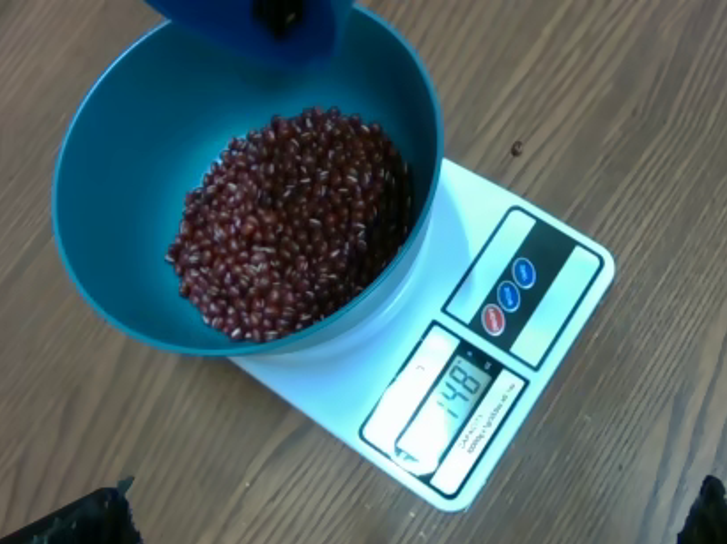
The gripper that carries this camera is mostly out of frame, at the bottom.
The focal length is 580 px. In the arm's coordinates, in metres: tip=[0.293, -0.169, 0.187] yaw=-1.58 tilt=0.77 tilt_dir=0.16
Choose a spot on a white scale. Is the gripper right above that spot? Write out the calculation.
White scale: at (540, 299)
Going straight down, the gripper lands at: (480, 508)
Gap right in the image ≈ 0.033 m
Gap up in the image ≈ 0.099 m
Image right, in the arm's axes = (cos(yaw), sin(yaw)) = (cos(-1.58), sin(-1.58)) = (-0.009, -1.000)
Image up, in the arm's axes = (-sin(yaw), cos(yaw)) = (1.000, -0.009)
Move = gap right · image right + gap up · image up = 0.033 · (-0.009, -1.000) + 0.099 · (1.000, -0.009) = (0.099, -0.034) m
New position = tip + move = (0.293, -0.169) + (0.099, -0.034) = (0.392, -0.203) m
Distance to move = √(0.099² + (-0.034)²) = 0.105 m
Lined up (within 0.02 m)? 0.105 ≥ 0.02, so no
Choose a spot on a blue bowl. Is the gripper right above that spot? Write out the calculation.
Blue bowl: at (115, 265)
Going straight down, the gripper lands at: (480, 508)
Gap right in the image ≈ -0.154 m
Gap up in the image ≈ 0.102 m
Image right, in the arm's axes = (cos(yaw), sin(yaw)) = (cos(-1.58), sin(-1.58)) = (-0.009, -1.000)
Image up, in the arm's axes = (-sin(yaw), cos(yaw)) = (1.000, -0.009)
Move = gap right · image right + gap up · image up = -0.154 · (-0.009, -1.000) + 0.102 · (1.000, -0.009) = (0.103, 0.153) m
New position = tip + move = (0.293, -0.169) + (0.103, 0.153) = (0.396, -0.016) m
Distance to move = √(0.103² + 0.153²) = 0.184 m
Lined up (within 0.02 m)? 0.184 ≥ 0.02, so no
